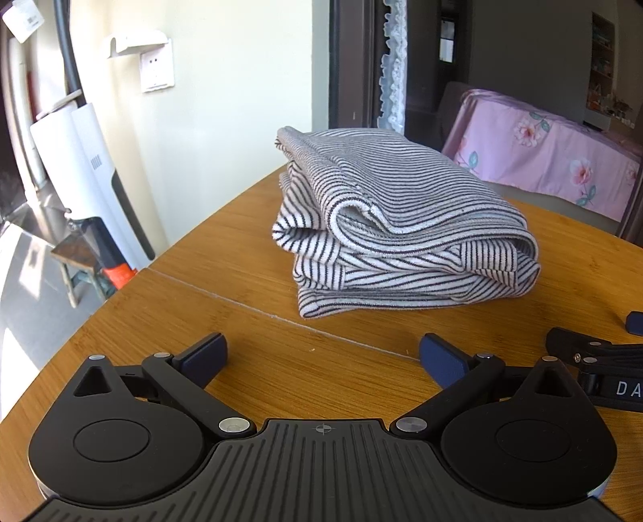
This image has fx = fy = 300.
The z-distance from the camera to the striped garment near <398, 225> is 15.3 centimeters.
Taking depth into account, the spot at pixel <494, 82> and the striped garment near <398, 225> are 327.5 centimeters apart.
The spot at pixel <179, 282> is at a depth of 19.5 centimeters.
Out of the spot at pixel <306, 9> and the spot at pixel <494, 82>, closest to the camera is the spot at pixel <306, 9>.
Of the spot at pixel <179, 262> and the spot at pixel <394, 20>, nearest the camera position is the spot at pixel <179, 262>.
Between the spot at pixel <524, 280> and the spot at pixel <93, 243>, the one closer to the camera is the spot at pixel <524, 280>.
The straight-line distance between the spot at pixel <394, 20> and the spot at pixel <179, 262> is 74.3 centimeters.
